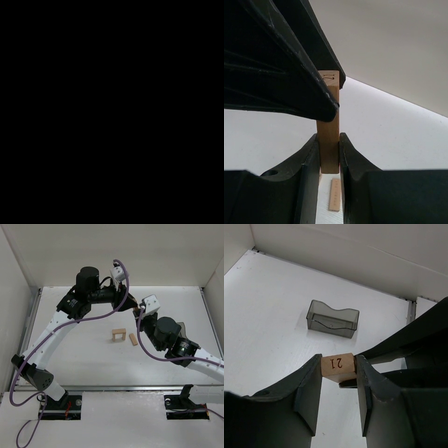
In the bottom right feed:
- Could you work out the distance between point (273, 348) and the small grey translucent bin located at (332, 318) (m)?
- 0.222 meters
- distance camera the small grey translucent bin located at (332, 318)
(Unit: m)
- 0.649 meters
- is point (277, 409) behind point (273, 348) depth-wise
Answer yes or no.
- no
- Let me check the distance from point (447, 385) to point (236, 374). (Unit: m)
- 0.536 meters
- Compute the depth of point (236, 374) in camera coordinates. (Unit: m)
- 0.517 meters
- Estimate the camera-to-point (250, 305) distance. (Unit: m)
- 0.633 meters
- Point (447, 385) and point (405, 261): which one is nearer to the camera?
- point (447, 385)
